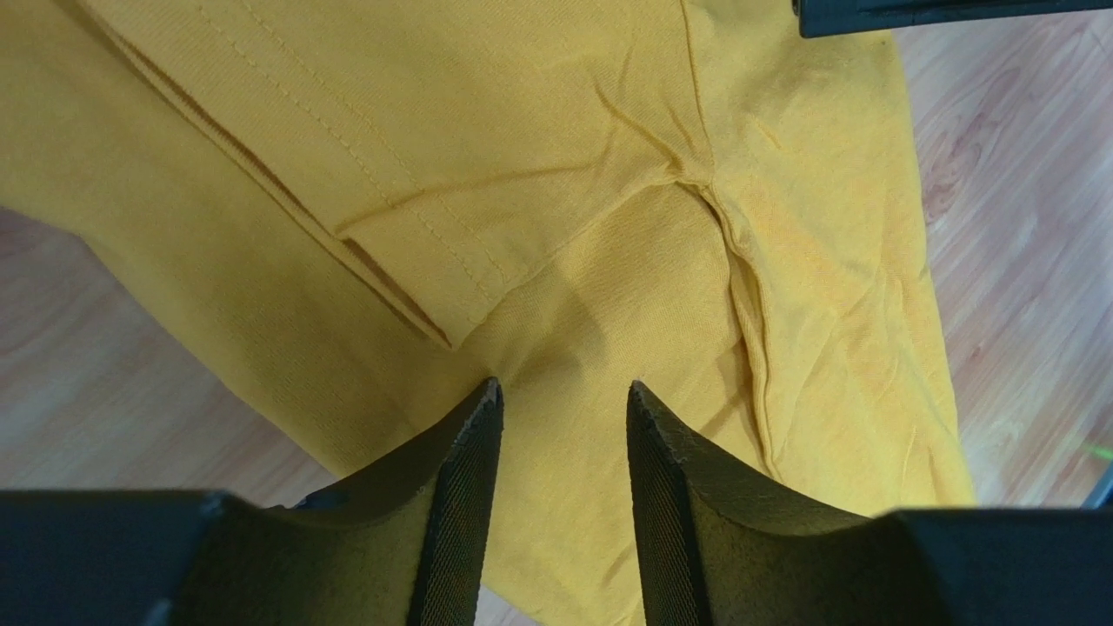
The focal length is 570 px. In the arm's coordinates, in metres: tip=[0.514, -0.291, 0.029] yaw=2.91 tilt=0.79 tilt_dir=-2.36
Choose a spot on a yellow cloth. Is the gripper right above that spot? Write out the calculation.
Yellow cloth: pixel (569, 196)
Spot straight below the gripper: (545, 379)
Gap right in the image ≈ 0.005 m
Gap up in the image ≈ 0.049 m
Image right, in the arm's axes = (cos(yaw), sin(yaw)) = (cos(2.91), sin(2.91)) = (-0.973, 0.230)
Image up, in the arm's axes = (-sin(yaw), cos(yaw)) = (-0.230, -0.973)
Move = gap right × image right + gap up × image up = 0.005 × (-0.973, 0.230) + 0.049 × (-0.230, -0.973) = (-0.016, -0.047) m
New position = tip + move = (0.514, -0.291) + (-0.016, -0.047) = (0.498, -0.338) m
Distance to move = √((-0.016)² + (-0.047)²) = 0.050 m
Lined up (within 0.02 m)? 0.050 ≥ 0.02, so no
